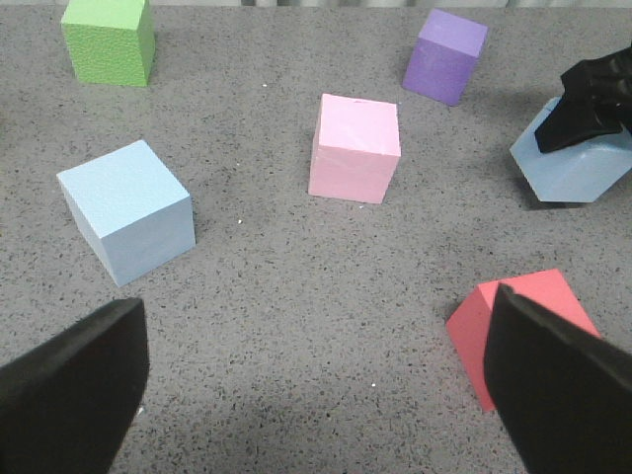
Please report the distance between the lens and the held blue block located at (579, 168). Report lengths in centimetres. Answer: 37.7 centimetres
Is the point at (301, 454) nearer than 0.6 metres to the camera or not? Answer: Yep
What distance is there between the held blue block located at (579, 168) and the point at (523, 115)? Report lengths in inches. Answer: 5.9 inches
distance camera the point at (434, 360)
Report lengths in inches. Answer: 13.1 inches
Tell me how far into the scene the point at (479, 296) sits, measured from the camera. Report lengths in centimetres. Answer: 30.6 centimetres
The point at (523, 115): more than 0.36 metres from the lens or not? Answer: Yep
